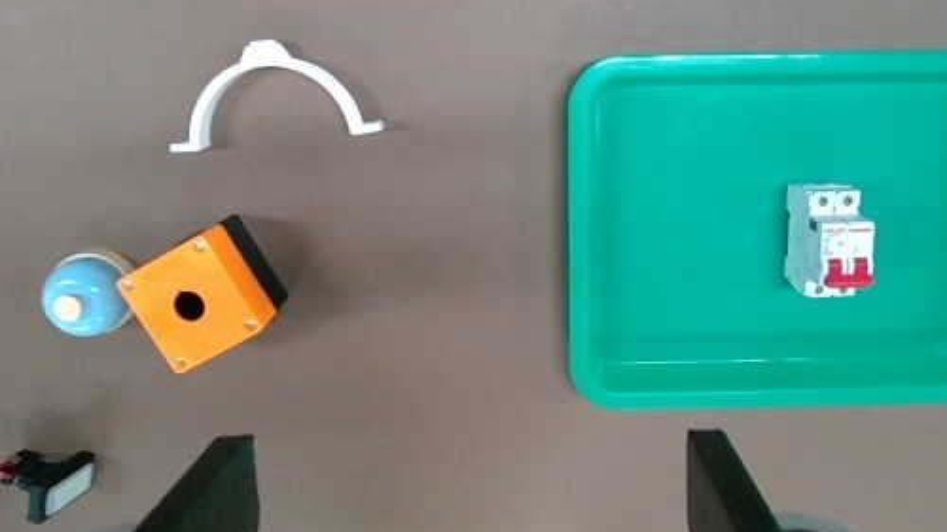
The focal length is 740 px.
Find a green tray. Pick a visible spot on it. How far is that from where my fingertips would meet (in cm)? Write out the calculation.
Where the fingertips would meet: at (471, 445), depth ≈ 16.4 cm
Green tray: at (669, 364), depth ≈ 57.1 cm
Forward = object depth - fingertip depth = 57.1 - 16.4 = 40.7 cm
Right of the fingertips ≈ 12.7 cm
Down from the fingertips ≈ 8.5 cm
Straight-line distance = √(forward² + right² + down²) = √(40.7² + 12.7² + 8.5²) = 43.5 cm
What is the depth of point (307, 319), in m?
0.567
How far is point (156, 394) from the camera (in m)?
0.580
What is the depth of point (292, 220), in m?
0.552
